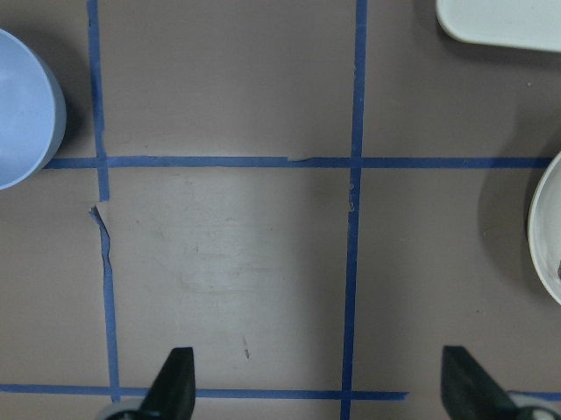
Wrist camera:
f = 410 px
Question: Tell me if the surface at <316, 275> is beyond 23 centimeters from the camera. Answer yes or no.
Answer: yes

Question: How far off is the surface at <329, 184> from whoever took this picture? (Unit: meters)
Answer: 0.387 meters

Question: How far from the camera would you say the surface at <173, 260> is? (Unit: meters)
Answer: 0.402 meters

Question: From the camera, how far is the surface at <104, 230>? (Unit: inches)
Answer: 15.7 inches

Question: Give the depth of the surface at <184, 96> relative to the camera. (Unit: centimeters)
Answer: 37.6 centimeters

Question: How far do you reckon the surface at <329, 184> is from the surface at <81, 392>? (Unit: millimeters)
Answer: 339 millimeters

